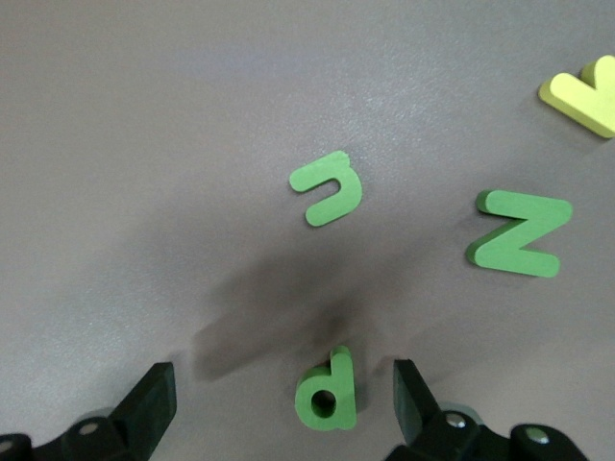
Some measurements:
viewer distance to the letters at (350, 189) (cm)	13.9
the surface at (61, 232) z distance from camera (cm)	15.4
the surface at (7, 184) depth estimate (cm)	15.3
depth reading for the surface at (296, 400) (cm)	14.9
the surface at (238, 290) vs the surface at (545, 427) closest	surface at (545, 427)
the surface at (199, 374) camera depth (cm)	15.7
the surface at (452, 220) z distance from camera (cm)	14.5
